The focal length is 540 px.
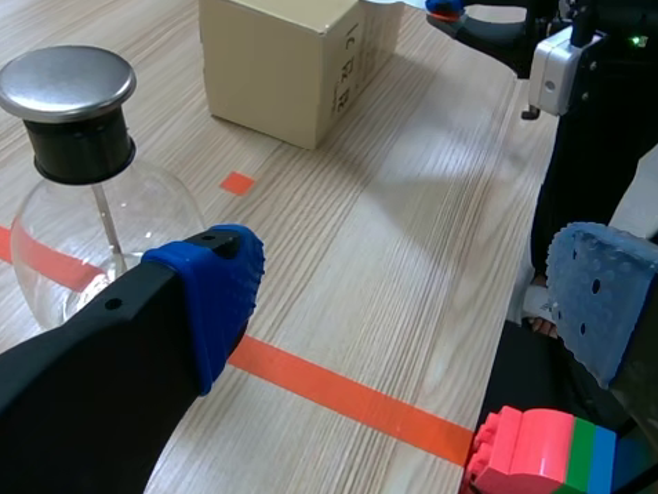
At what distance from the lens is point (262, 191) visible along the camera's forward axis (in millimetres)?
387

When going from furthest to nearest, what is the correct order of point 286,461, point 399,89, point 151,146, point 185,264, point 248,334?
point 399,89 > point 151,146 > point 248,334 > point 286,461 > point 185,264

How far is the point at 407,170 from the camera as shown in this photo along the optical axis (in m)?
0.41

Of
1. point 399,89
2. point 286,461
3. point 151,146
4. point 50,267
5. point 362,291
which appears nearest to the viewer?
point 50,267

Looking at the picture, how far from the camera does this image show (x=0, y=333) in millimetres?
306

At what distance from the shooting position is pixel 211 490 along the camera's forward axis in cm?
25.9

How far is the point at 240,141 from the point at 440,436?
258mm

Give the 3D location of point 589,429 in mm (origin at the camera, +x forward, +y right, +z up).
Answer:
(231, 114, -80)

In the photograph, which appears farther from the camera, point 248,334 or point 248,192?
point 248,192

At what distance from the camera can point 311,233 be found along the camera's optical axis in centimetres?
36.3

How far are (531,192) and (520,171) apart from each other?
0.074ft

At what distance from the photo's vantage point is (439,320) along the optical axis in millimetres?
323

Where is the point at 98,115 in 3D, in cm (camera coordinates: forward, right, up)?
(20.1, -8.4, 4.8)

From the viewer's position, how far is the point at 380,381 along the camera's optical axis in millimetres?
297

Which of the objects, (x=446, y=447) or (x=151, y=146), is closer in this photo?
(x=446, y=447)

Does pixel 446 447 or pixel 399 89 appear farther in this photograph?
pixel 399 89

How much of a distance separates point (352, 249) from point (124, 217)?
6.11 inches

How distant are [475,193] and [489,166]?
3.5 centimetres

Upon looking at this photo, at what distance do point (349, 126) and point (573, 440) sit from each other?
0.29 metres

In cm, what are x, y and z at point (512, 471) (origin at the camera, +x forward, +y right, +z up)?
(23.3, 7.9, -9.7)

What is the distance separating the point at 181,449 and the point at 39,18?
0.44 metres

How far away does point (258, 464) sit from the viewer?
26.8 centimetres

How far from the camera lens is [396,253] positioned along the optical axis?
35.5 cm
